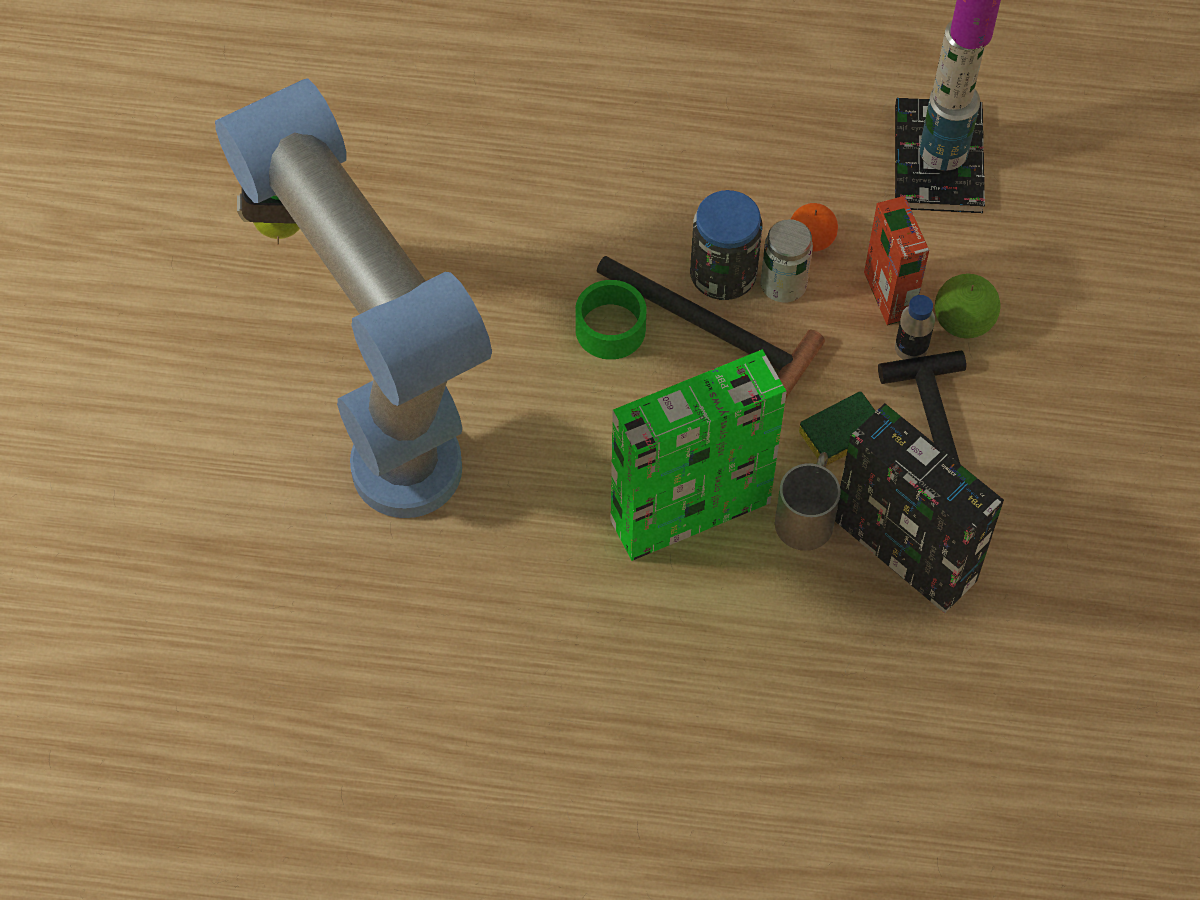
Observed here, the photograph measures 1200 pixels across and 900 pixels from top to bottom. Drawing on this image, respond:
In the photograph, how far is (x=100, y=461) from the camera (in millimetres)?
3071

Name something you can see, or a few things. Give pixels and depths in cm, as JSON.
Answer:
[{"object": "can", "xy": [948, 134], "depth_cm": 319.1}, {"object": "box", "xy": [695, 454], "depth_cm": 283.1}]

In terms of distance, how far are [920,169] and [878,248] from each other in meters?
0.21

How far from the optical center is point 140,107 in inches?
131.22

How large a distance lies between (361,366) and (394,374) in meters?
0.58

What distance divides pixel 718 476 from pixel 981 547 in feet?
1.06

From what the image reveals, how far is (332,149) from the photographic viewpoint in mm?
2781

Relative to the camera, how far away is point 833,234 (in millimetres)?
3192

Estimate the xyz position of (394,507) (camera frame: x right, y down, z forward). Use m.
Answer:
(-0.255, 0.071, 3.007)

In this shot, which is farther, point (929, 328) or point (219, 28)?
point (219, 28)

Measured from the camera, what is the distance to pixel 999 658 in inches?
116.09

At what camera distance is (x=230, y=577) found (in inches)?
117.92

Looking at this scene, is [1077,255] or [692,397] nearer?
[692,397]

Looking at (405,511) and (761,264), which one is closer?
(405,511)

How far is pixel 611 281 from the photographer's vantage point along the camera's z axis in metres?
3.15

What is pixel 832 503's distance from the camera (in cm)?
300.5

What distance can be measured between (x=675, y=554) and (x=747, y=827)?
0.36 metres

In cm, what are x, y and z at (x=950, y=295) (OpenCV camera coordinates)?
(45.0, -19.8, 311.2)
